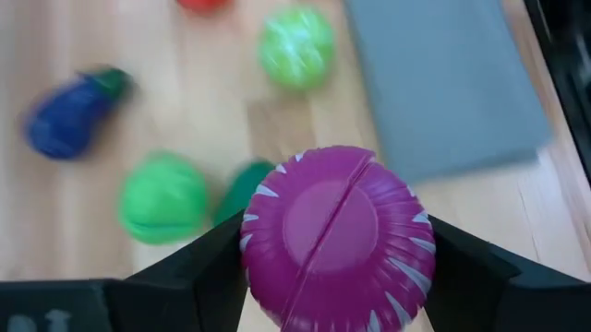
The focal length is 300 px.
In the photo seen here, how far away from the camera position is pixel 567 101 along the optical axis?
8.70 inches

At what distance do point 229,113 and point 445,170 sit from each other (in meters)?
0.15

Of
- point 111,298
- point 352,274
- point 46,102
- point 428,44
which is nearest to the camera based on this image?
point 111,298

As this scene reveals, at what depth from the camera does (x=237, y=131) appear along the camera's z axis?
21.5cm

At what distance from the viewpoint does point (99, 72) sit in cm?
19.8

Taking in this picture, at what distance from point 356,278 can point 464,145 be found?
0.549 ft

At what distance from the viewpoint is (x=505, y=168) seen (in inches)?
8.36

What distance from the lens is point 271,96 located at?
8.69 inches

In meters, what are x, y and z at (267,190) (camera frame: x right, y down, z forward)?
(-0.008, 0.006, 0.082)

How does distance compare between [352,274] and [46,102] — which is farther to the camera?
[46,102]

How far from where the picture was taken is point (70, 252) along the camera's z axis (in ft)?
0.65

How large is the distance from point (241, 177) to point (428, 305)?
0.385ft

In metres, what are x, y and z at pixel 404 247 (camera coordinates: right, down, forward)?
(0.025, 0.019, 0.071)

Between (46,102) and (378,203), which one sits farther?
(46,102)

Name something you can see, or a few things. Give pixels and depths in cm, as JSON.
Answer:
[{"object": "magenta toy vegetable", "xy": [337, 234], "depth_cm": 7.1}]

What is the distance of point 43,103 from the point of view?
18.7cm

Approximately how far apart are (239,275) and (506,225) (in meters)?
0.20

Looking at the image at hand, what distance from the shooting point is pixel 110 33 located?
22.9 centimetres
